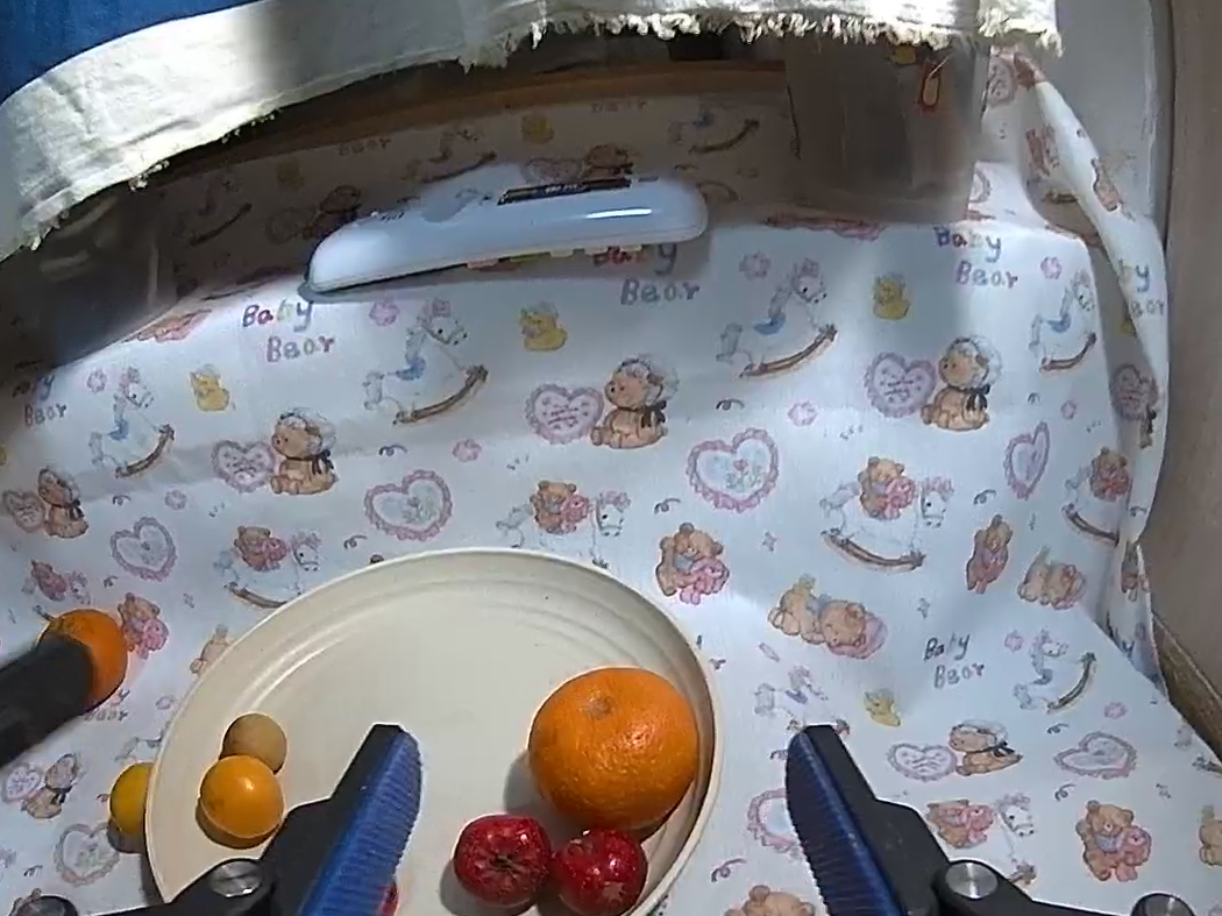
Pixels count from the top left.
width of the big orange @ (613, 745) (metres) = 0.047
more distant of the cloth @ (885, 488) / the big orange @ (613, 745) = cloth
